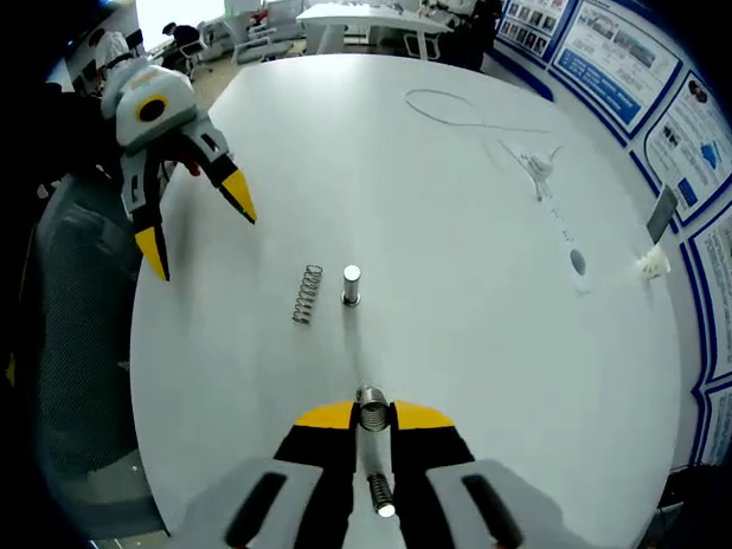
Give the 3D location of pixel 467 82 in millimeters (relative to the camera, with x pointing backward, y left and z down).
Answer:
(-478, -262, -520)

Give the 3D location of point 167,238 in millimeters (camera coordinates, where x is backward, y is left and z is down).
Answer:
(-233, 244, -47)

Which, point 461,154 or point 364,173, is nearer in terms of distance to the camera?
point 364,173

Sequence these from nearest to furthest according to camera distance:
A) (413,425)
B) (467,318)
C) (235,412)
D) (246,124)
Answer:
(413,425) < (235,412) < (467,318) < (246,124)

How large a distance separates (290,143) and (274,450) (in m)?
0.36

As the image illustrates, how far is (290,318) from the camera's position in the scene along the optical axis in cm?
21.2

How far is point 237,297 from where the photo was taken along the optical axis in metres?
0.21

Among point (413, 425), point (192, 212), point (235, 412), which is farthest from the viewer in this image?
point (192, 212)

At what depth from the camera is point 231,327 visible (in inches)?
7.98

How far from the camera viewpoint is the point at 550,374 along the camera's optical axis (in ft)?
0.67

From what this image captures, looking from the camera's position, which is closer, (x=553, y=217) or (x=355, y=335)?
(x=355, y=335)

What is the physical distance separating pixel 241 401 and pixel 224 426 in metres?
0.03

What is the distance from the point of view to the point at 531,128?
41.7cm

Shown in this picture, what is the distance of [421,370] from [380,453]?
8.2 cm

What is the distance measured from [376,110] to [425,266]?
0.965ft

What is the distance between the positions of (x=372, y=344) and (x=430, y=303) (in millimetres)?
67

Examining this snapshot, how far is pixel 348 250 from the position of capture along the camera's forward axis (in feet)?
0.80

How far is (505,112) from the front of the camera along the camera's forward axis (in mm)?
426

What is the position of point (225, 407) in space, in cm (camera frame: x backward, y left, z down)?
(-17.3, 12.6, 11.6)

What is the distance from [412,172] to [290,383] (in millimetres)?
275

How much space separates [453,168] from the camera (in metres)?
0.31

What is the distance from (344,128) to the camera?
325mm

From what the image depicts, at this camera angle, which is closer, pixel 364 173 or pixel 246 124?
pixel 364 173
